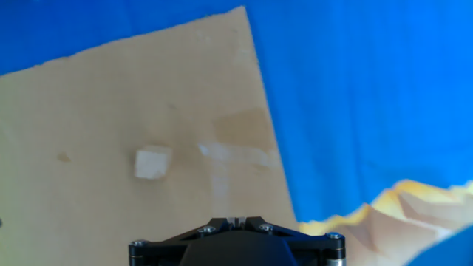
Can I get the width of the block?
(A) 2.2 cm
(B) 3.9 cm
B
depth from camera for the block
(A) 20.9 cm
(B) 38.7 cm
B
